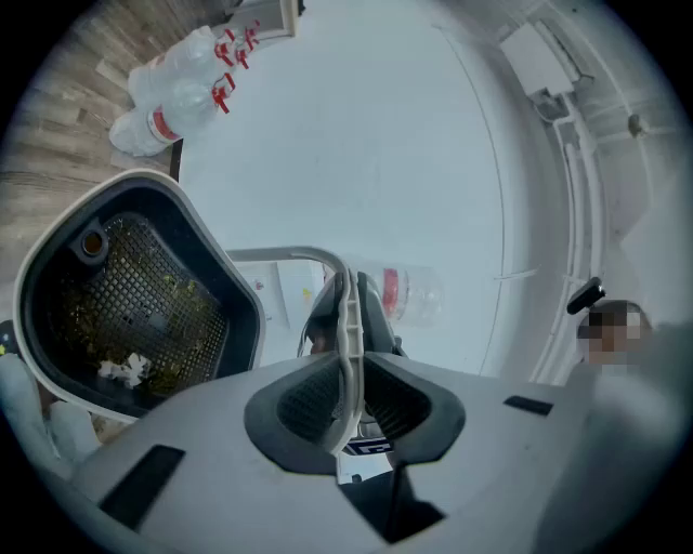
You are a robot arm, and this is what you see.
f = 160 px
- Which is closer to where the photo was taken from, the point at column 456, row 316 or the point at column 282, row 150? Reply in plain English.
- Closer: the point at column 282, row 150
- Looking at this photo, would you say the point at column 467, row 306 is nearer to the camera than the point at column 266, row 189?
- nope
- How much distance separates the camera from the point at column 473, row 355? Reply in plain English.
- 105.9 cm from the camera.
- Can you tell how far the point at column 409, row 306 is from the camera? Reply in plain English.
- Looks like 62.8 cm.
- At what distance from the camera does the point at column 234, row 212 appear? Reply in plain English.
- The camera is 65.4 cm from the point at column 234, row 212.
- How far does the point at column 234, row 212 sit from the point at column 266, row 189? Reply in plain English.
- Best guess: 18.9 cm.
